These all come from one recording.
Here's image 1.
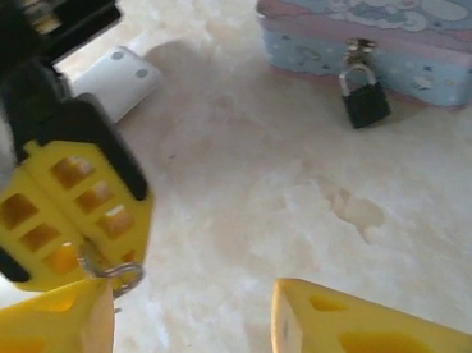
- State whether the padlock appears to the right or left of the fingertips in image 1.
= right
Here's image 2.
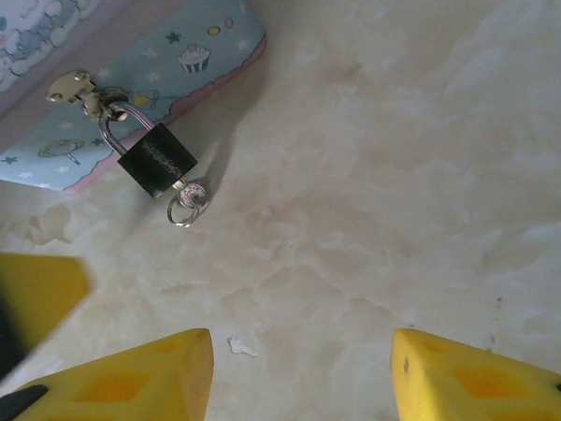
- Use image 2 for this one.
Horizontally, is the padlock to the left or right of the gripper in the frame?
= left
